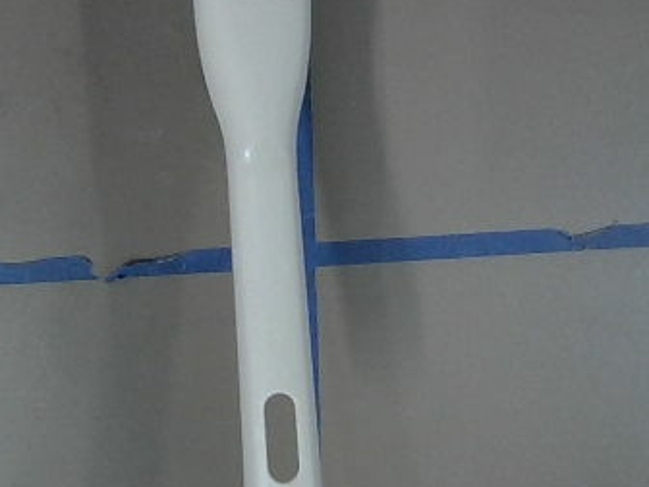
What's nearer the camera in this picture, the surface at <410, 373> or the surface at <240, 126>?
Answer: the surface at <240, 126>
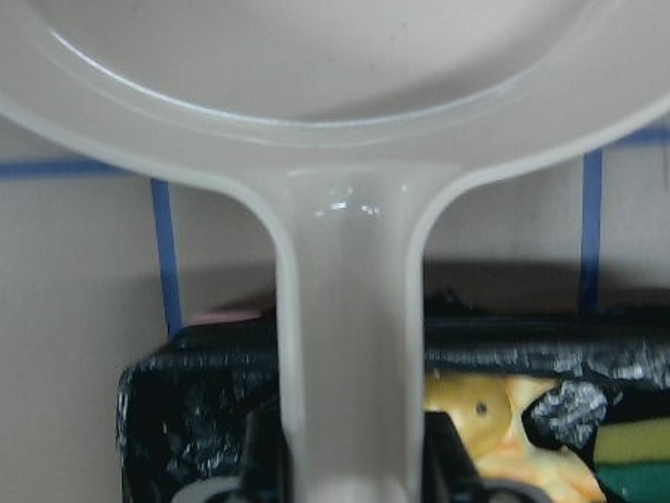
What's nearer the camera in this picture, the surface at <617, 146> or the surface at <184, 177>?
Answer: the surface at <184, 177>
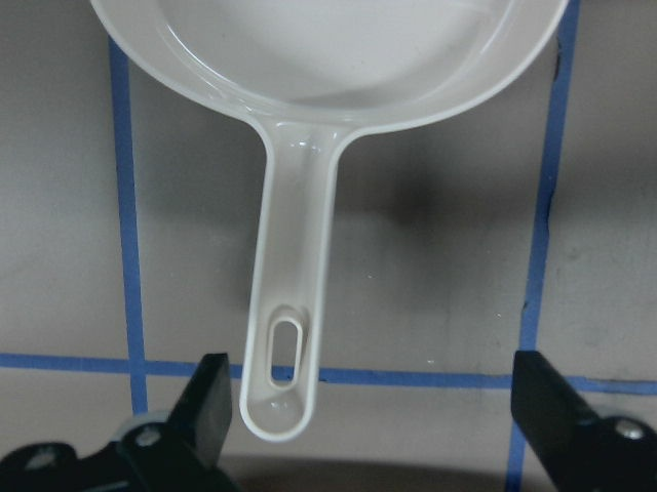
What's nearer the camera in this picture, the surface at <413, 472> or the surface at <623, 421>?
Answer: the surface at <623, 421>
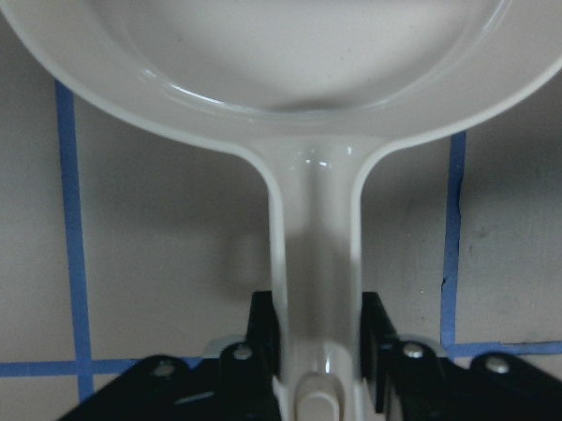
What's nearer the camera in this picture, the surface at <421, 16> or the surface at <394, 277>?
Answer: the surface at <421, 16>
